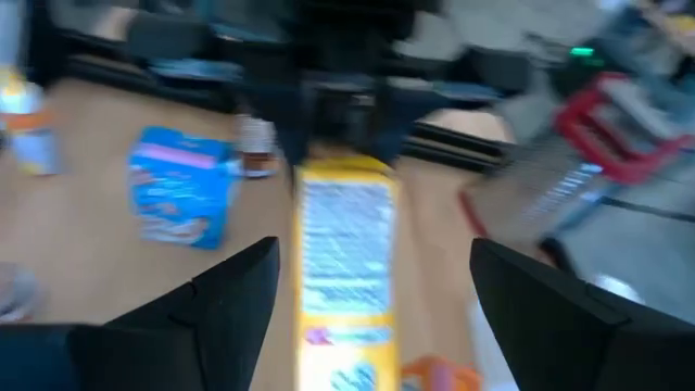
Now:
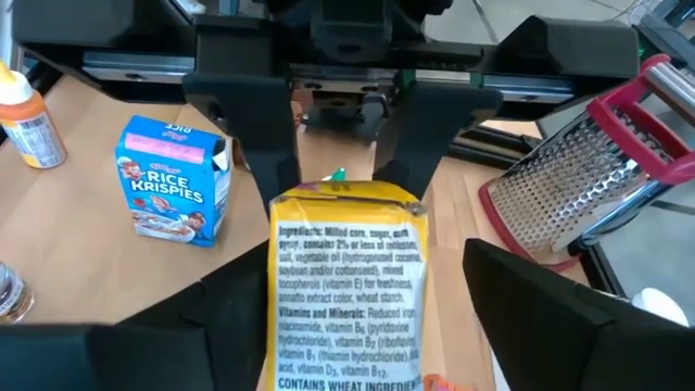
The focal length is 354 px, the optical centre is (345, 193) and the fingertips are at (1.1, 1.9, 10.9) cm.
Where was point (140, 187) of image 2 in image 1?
[150, 193]
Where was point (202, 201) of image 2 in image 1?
[209, 205]
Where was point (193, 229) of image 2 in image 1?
[198, 232]
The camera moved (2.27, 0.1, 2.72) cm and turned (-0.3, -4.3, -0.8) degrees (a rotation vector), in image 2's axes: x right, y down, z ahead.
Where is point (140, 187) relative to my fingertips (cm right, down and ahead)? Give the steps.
Same point in image 1: (150, 193)
Lens distortion: small
With the camera's turn undone = (150, 193) rotated by (0.3, 4.3, 0.8) degrees = (183, 189)
Parallax in x = 183 - 140 = 43 px
Pixels from centre = 183 - 345 = -162 px
Depth = (focal length * move right - pixels from centre * move ahead) / parallax = (354 * 2.27 - (-162) * 2.72) / 43 = (803.58 - (-440.64)) / 43 = 1244.22 / 43 = 28.9 cm
Right of the camera ~ -17.0 cm
Down from the camera ~ -0.5 cm
From the fingertips = (right, down, depth) - fingertips = (-17.0, -0.5, 28.9) - (1.1, 1.9, 10.9) = (-18.1, -2.4, 18.0) cm
Would the fingertips close on that exact spot? no
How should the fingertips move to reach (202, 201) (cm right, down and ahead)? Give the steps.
Same point in image 1: (209, 205)
Lens distortion: small
With the camera's turn undone = (209, 205) rotated by (0.3, 4.3, 0.8) degrees = (239, 201)
Parallax in x = 239 - 202 = 37 px
Pixels from centre = 239 - 345 = -106 px
Depth = (focal length * move right - pixels from centre * move ahead) / parallax = (354 * 2.27 - (-106) * 2.72) / 37 = (803.58 - (-288.32)) / 37 = 1091.9 / 37 = 29.5 cm
Right of the camera = (x - centre x) * depth / focal length = (202 - 345) * 29.5 / 354 = -11.9 cm
Down from the camera = (y - centre y) * depth / focal length = (201 - 193) * 29.5 / 354 = 0.7 cm
From the fingertips = (right, down, depth) - fingertips = (-11.9, 0.7, 29.5) - (1.1, 1.9, 10.9) = (-13.0, -1.2, 18.6) cm
Would the fingertips close on that exact spot? no
